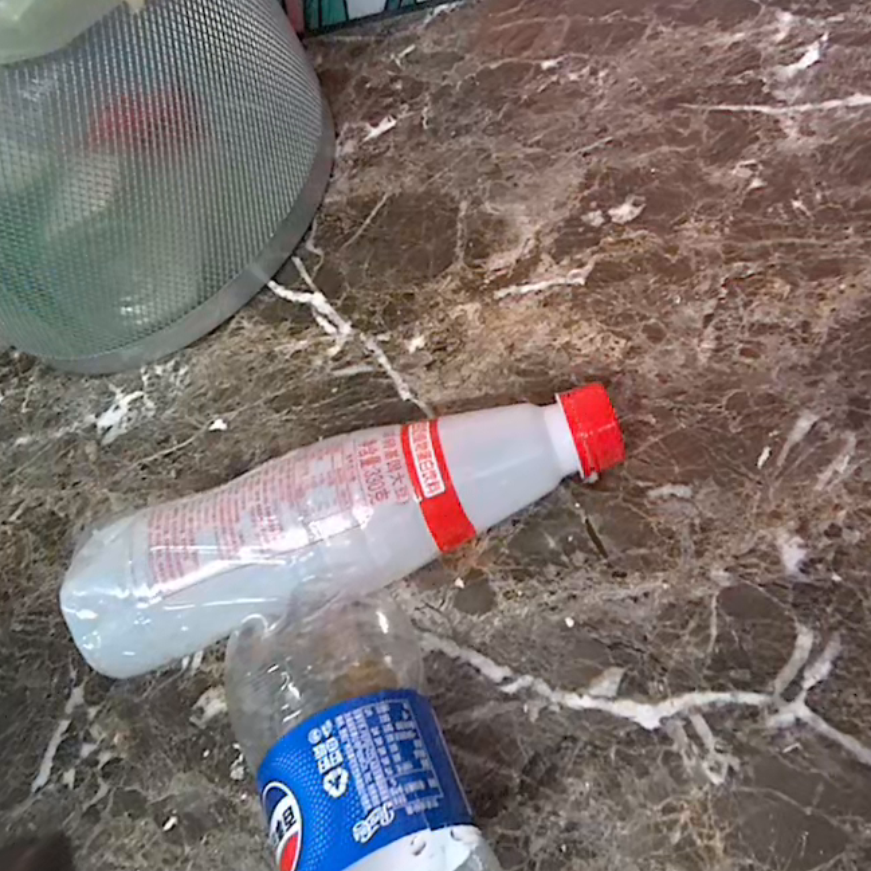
To get the bin near (20, 138) to the horizontal middle of the wrist-camera image, which way does it need to be moved sideways? right
Which horizontal direction does the blue-labelled bottle near (371, 807) take toward the bin near (20, 138) in this image, right or left? left
Would a person carrying the red-capped bottle near (316, 517) over to the bin near (20, 138) have to move it toward the right or the left side of the photo? left
